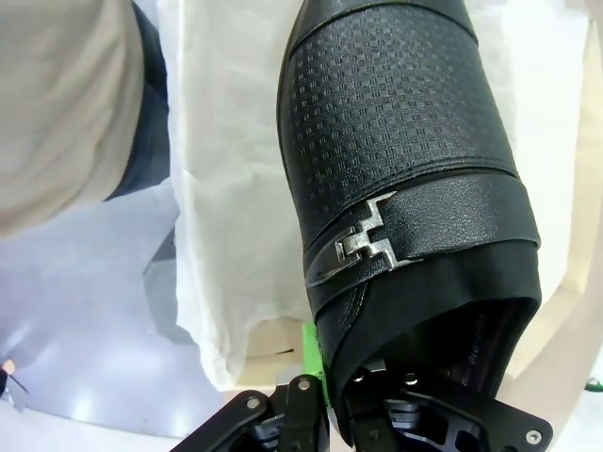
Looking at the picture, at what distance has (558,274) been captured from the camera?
33.4 centimetres

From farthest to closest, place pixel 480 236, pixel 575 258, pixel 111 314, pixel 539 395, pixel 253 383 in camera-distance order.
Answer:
pixel 111 314
pixel 539 395
pixel 575 258
pixel 253 383
pixel 480 236

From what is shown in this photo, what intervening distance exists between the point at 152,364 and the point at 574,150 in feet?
5.159

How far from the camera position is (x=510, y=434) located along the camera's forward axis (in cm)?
6.7

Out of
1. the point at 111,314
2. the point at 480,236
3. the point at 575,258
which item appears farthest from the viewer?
the point at 111,314

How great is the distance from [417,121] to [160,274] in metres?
0.861

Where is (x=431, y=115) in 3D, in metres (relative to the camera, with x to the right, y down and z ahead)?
(0.038, -0.039, 0.095)

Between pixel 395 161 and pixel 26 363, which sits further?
pixel 26 363

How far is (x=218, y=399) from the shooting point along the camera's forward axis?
138.6 centimetres

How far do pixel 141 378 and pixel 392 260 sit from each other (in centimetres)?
160.9

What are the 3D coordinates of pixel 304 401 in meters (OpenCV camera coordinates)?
(-0.001, 0.048, 0.095)

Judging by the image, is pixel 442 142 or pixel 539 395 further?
pixel 539 395

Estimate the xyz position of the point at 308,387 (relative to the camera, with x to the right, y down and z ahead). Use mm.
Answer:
(0, 46, 102)

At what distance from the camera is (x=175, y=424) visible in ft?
4.715

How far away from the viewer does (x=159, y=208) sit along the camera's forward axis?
3.761 feet

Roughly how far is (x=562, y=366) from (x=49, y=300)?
5.865ft

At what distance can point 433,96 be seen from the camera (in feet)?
0.313

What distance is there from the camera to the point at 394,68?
97 millimetres

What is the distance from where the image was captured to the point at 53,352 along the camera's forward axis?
1.317 meters

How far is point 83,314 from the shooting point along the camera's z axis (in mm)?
1258

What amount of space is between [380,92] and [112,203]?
4.205ft

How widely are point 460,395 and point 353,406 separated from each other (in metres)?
0.032

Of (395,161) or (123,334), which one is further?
(123,334)
